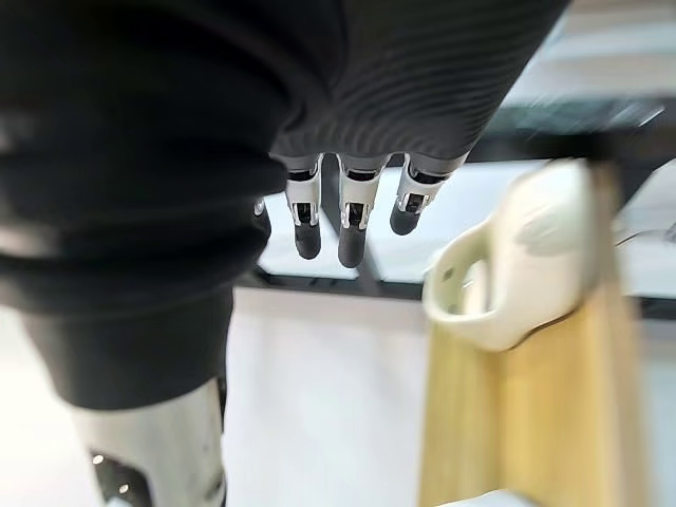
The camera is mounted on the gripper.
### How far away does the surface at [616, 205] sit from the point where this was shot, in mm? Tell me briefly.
Close to 157 millimetres.

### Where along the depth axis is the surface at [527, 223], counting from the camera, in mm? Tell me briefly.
Approximately 151 millimetres.

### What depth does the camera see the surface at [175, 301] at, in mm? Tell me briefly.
Roughly 49 millimetres from the viewpoint.

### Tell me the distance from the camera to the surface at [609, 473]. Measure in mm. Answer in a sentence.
It's 130 millimetres away.

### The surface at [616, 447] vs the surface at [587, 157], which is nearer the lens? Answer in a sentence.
The surface at [616, 447] sits closer.

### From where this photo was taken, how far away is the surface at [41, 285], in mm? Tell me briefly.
Maybe 41 millimetres.

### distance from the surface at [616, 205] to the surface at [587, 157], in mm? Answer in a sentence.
I'd say 29 millimetres.

